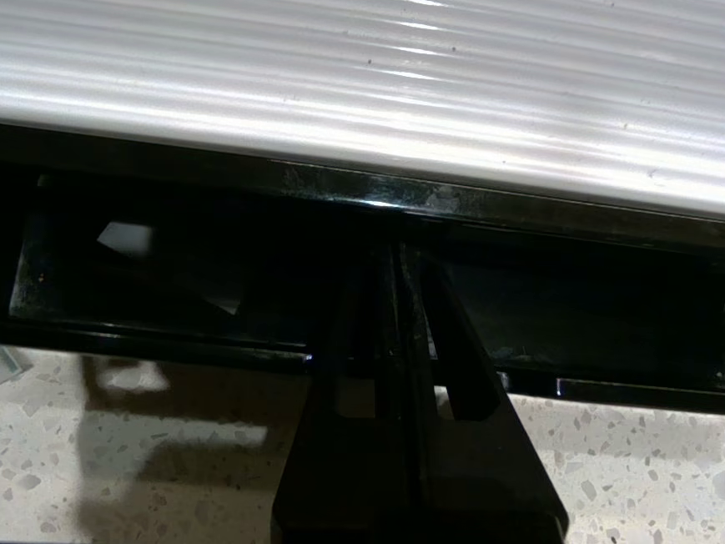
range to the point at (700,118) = 10.4 centimetres.
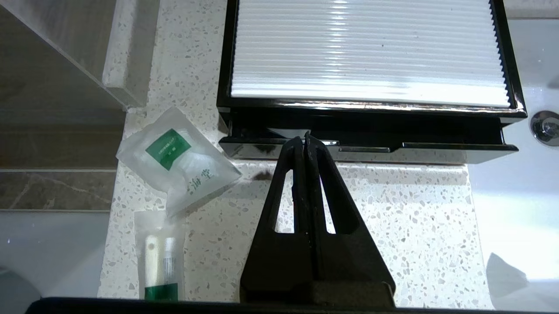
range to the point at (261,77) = 20.0 centimetres.
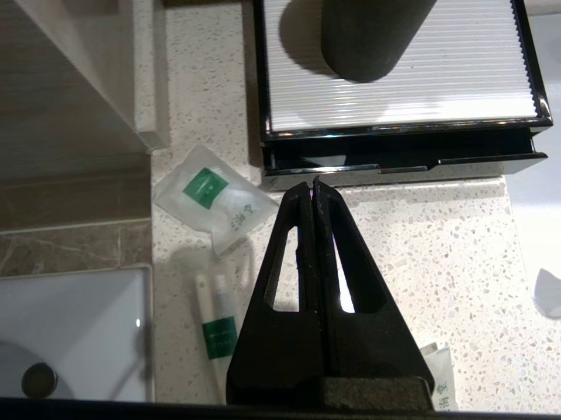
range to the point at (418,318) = 30.7 centimetres.
